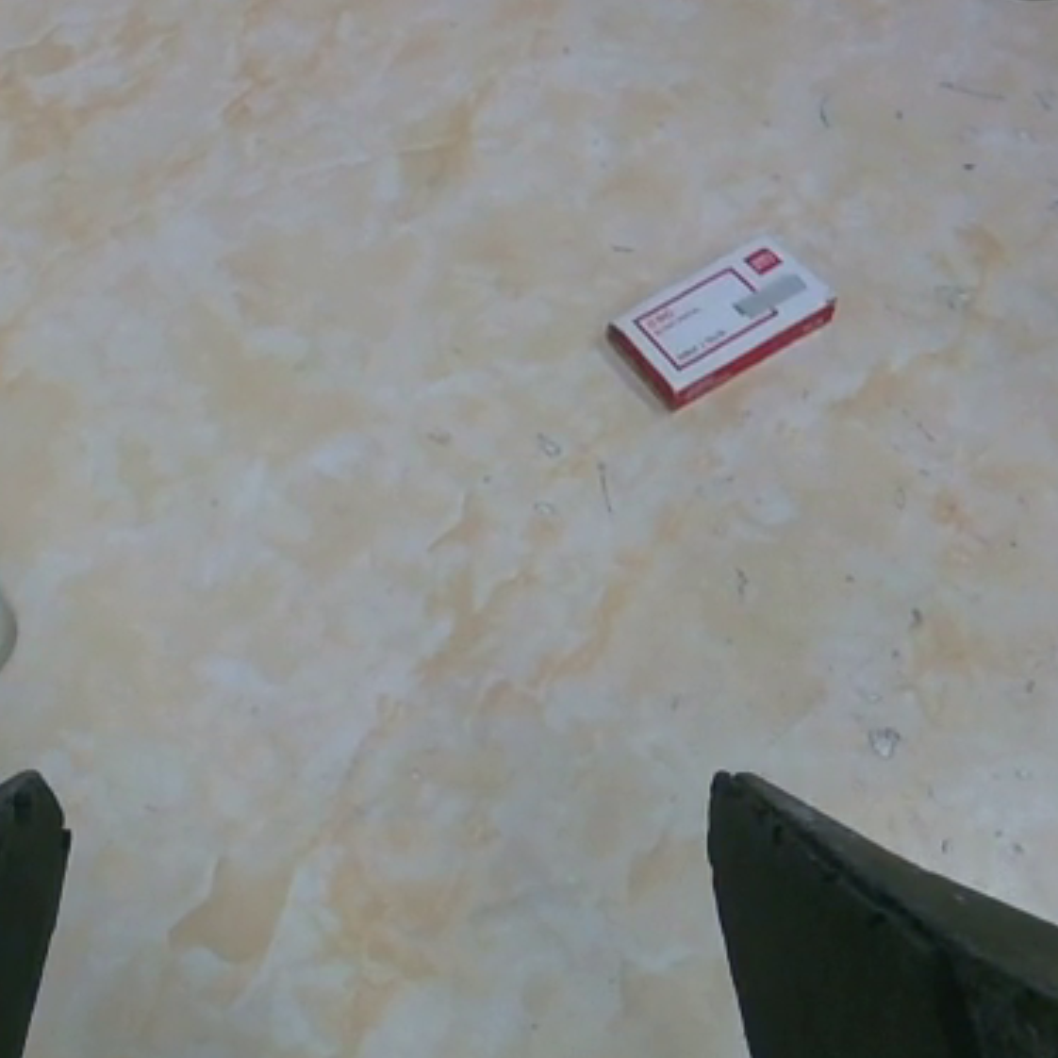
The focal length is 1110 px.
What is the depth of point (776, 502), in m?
0.364
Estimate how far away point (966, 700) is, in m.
0.331
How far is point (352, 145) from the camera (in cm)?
45.1
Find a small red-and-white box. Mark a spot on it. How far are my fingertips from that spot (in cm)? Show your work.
Where the fingertips would meet: pixel (386, 803), depth ≈ 14.9 cm
Small red-and-white box: pixel (719, 321), depth ≈ 38.3 cm
Forward = object depth - fingertip depth = 38.3 - 14.9 = 23.4 cm
Right of the fingertips ≈ 11.8 cm
Down from the fingertips ≈ -13.7 cm
Total distance = √(forward² + right² + down²) = √(23.4² + 11.8² + (-13.7)²) = 29.6 cm
